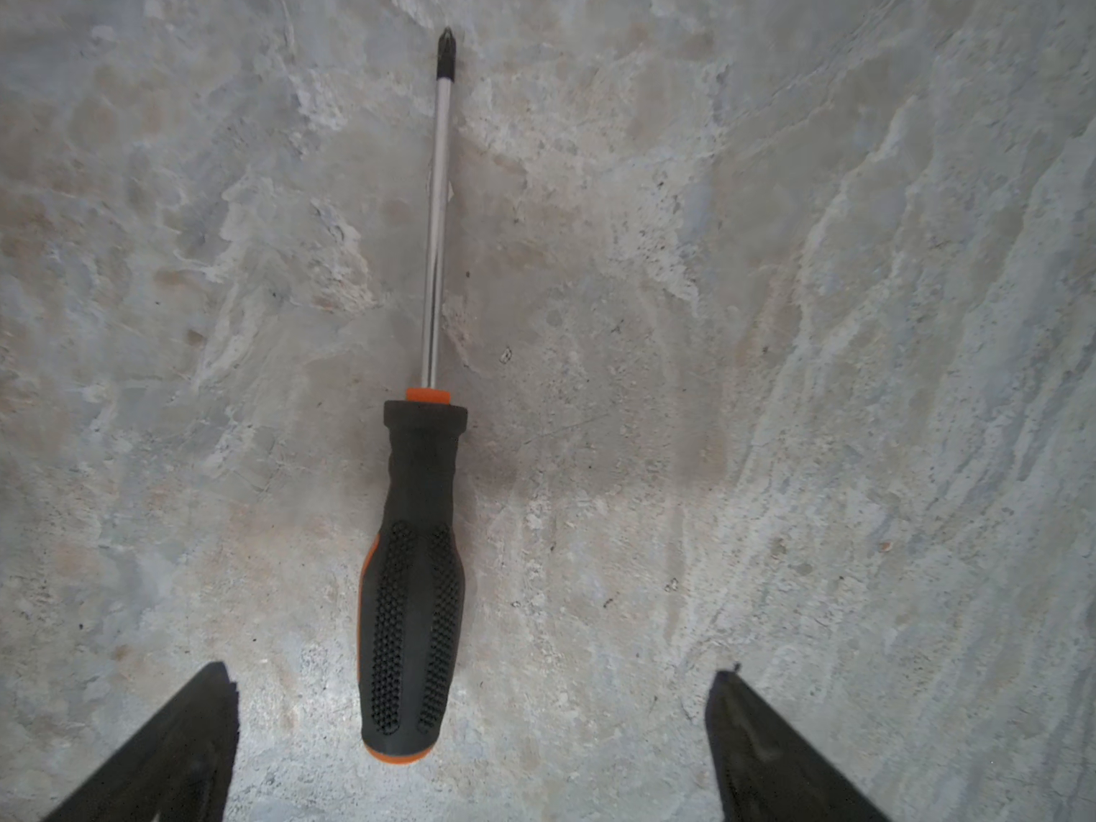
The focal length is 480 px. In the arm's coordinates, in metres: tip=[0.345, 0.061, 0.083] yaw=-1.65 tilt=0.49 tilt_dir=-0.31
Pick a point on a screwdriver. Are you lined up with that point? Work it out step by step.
Screwdriver: at (421, 557)
Going straight down, the gripper lands at: (490, 571)
Offset right in the picture ≈ -0.022 m
Offset up in the picture ≈ 0.011 m
Picture right, in the arm's axes = (cos(yaw), sin(yaw)) = (cos(-1.65), sin(-1.65)) = (-0.079, -0.997)
Picture up, in the arm's axes = (-sin(yaw), cos(yaw)) = (0.997, -0.079)
Move = offset right × picture right + offset up × picture up = -0.022 × (-0.079, -0.997) + 0.011 × (0.997, -0.079) = (0.013, 0.021) m
New position = tip + move = (0.345, 0.061) + (0.013, 0.021) = (0.358, 0.082) m
Distance to move = √(0.013² + 0.021²) = 0.025 m
Lined up (within 0.02 m)? 0.025 ≥ 0.02, so no
